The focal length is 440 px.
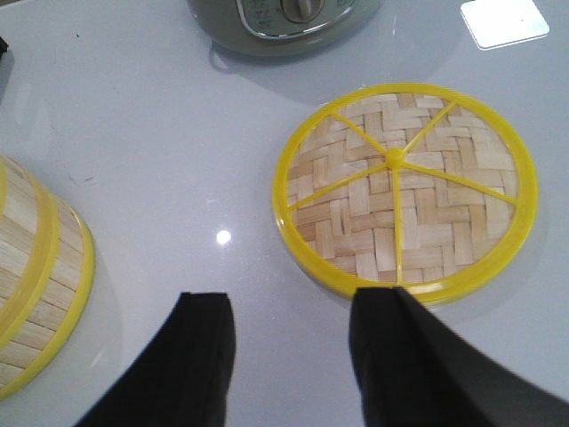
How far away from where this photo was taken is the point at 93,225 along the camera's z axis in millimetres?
448

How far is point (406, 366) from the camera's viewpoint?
80mm

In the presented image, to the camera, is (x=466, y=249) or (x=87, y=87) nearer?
(x=466, y=249)

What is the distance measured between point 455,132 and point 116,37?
46.9cm

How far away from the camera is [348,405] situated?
31.8 centimetres

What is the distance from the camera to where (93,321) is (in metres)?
0.393

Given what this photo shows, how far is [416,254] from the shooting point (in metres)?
0.335

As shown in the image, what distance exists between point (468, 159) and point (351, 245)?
0.399 feet

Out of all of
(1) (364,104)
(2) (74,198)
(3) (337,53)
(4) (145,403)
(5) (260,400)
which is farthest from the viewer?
(3) (337,53)

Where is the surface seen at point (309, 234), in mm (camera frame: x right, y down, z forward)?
(24, 26, 367)

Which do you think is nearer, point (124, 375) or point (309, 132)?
point (124, 375)

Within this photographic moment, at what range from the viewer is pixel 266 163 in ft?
1.462

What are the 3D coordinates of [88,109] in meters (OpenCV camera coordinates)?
(-0.237, -0.115, 0.542)

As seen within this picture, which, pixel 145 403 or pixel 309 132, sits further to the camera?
pixel 309 132

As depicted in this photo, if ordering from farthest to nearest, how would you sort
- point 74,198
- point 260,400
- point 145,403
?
point 74,198 > point 260,400 > point 145,403

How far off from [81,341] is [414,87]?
1.264 ft

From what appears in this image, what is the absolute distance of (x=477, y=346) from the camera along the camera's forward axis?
1.051ft

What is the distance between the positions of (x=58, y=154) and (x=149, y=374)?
1.647 ft

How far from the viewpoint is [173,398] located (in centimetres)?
7.1

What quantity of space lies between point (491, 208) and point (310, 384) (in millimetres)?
194

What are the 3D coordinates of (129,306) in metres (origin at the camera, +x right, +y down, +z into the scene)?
(-0.136, 0.092, 0.394)

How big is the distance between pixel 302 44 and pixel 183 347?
0.437m

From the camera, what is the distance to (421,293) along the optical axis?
0.327 m
